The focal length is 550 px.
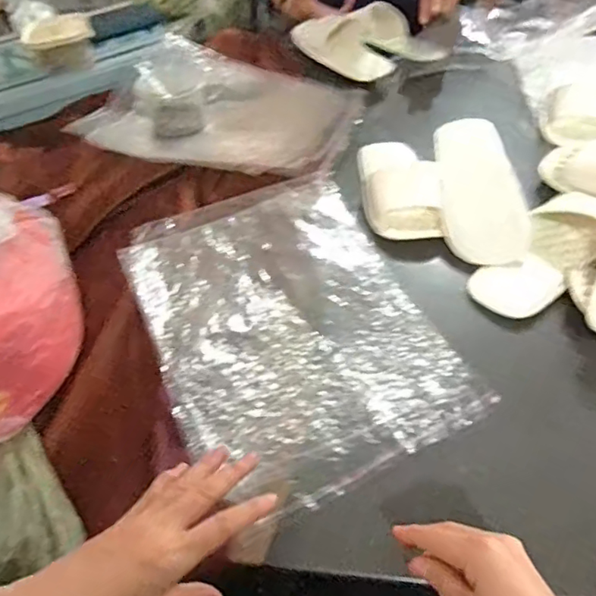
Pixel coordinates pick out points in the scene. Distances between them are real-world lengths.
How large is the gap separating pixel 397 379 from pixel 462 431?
85 millimetres

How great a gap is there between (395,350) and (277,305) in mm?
146

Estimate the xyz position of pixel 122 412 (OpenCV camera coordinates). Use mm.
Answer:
(-178, 117, 561)

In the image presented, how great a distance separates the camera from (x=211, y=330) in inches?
24.50

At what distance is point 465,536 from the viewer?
38.9cm

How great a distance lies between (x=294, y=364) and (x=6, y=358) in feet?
0.938

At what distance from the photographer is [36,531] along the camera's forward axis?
496 millimetres

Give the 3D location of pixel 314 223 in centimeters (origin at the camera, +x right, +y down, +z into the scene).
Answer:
(2.1, -9.7, 71.7)

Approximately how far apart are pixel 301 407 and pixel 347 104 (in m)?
0.556

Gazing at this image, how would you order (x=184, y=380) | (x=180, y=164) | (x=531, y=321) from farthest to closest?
(x=180, y=164), (x=531, y=321), (x=184, y=380)

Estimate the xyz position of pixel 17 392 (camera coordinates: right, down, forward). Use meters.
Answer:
(-0.280, 0.094, 0.552)

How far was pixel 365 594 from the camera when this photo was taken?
0.539 meters

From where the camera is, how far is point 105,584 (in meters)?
0.358

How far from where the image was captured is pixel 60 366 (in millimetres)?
587

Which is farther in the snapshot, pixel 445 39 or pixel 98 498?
pixel 445 39

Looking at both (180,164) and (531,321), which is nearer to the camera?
(531,321)

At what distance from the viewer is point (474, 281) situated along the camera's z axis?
2.197ft

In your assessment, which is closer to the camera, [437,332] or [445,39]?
[437,332]

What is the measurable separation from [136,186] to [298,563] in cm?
57.1

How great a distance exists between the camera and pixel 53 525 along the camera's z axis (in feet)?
1.636

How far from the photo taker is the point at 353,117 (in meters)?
0.895

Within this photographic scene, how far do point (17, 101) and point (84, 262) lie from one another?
1.329 ft

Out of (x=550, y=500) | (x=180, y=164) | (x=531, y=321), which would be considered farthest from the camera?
(x=180, y=164)
